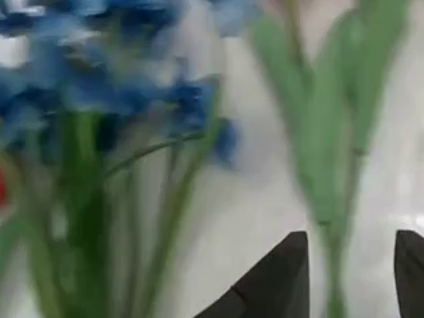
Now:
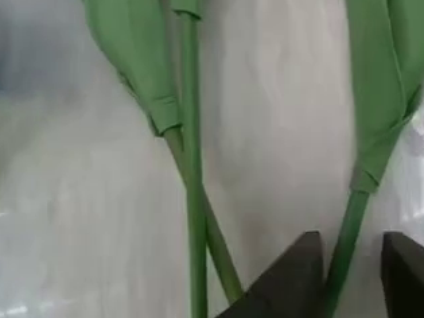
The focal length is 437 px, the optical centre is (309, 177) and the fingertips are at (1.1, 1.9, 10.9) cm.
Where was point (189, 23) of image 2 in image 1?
[354, 157]
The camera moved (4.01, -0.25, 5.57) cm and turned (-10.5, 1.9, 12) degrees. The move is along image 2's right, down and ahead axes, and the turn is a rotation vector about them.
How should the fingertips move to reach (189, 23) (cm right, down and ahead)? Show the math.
Same point in image 1: (354, 157)
Lens distortion: small
Without the rotation = (354, 157) rotated by (10.5, -1.9, -12) degrees = (327, 68)
Parallax in x = 327 - 189 = 138 px
Pixels from centre = 327 - 309 = 18 px
Depth = (focal length * move right - pixels from centre * move ahead) / parallax = (437 * 4.01 - 18 * 5.57) / 138 = (1752.37 - 100.26) / 138 = 1652.11 / 138 = 12.0 cm
Right of the camera = (x - centre x) * depth / focal length = (189 - 309) * 12.0 / 437 = -3.3 cm
Down from the camera = (y - centre y) * depth / focal length = (23 - 177) * 12.0 / 437 = -4.2 cm
Offset = (right, down, depth) - fingertips = (-3.3, -4.2, 12.0) - (1.1, 1.9, 10.9) = (-4.4, -6.1, 1.1) cm
Between the fingers? no
